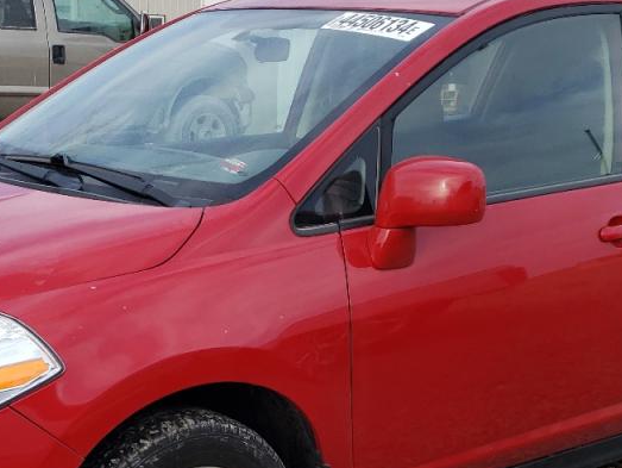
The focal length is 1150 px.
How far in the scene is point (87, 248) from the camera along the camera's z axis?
267cm

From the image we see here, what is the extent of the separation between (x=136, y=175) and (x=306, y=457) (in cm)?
89

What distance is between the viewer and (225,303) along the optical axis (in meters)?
2.72

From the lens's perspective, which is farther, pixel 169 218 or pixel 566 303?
pixel 566 303

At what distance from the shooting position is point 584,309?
3.46 meters

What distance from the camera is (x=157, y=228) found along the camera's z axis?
277 centimetres

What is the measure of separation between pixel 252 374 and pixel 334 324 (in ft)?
0.87

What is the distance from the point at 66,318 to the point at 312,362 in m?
0.65

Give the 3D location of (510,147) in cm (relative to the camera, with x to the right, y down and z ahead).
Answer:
(58, -25, 339)

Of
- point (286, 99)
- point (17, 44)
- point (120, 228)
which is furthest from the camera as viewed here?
point (17, 44)

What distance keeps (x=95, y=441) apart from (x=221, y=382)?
37cm

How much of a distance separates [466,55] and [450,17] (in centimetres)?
13

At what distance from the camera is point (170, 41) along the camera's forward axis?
3.97 meters

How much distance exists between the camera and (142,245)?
2.70 metres

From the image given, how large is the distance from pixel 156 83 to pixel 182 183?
761 mm

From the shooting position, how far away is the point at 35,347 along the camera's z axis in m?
2.46

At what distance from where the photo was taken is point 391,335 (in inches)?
118

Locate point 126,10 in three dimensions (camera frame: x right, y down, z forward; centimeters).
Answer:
(-196, -235, 1243)

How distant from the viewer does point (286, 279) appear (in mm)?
2827

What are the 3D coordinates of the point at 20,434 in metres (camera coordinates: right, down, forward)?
(-0.61, 0.42, 2.39)

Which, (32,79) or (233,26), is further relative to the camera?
(32,79)

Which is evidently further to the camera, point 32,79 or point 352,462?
point 32,79

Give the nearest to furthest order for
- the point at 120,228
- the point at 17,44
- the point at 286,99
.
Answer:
the point at 120,228
the point at 286,99
the point at 17,44
